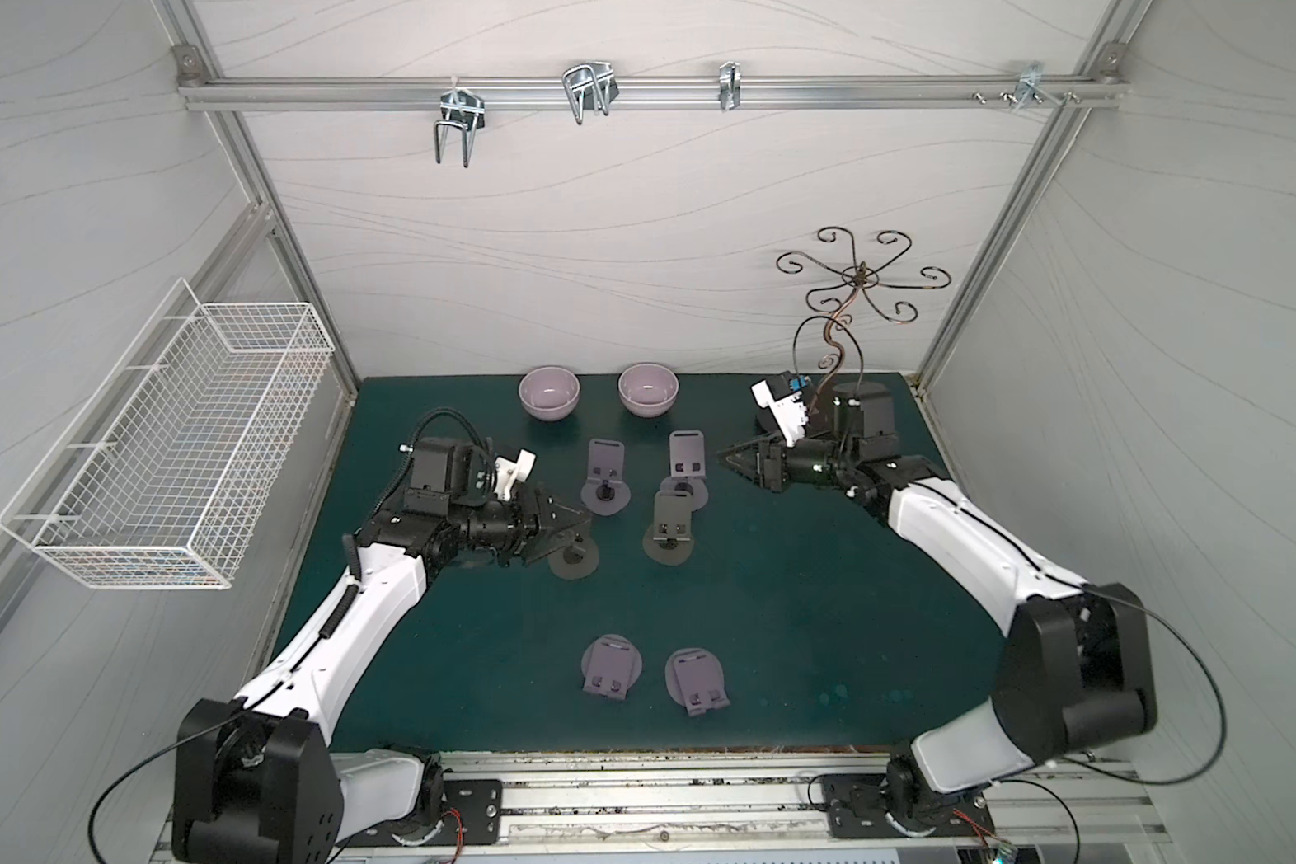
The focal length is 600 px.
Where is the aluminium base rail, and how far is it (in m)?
(559, 805), 0.764 m
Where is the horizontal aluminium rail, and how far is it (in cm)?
(188, 88), 77.9 cm
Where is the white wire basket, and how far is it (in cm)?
(175, 474), 69.7 cm
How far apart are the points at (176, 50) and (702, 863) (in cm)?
120.5
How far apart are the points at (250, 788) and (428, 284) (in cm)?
85.1
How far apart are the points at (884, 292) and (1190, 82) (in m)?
0.393
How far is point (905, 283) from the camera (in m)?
0.944
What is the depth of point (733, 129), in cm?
89.3
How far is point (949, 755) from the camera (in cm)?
61.0
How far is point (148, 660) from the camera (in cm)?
72.0
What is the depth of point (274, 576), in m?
0.990
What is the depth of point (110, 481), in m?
0.636
